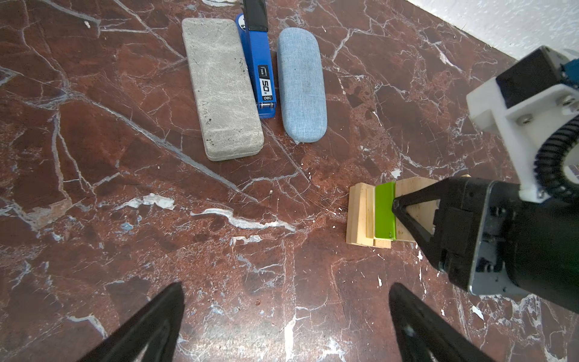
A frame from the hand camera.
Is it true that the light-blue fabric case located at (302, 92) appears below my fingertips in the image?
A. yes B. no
B.
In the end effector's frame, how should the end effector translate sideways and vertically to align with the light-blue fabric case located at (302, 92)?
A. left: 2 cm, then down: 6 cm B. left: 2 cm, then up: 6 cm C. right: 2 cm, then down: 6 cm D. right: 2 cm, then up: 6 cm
D.
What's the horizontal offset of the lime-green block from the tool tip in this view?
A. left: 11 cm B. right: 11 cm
B.
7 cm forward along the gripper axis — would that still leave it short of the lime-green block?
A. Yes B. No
A.
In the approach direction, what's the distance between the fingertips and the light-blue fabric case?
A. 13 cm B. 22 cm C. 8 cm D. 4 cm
B.
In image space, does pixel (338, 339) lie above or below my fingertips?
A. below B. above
A.
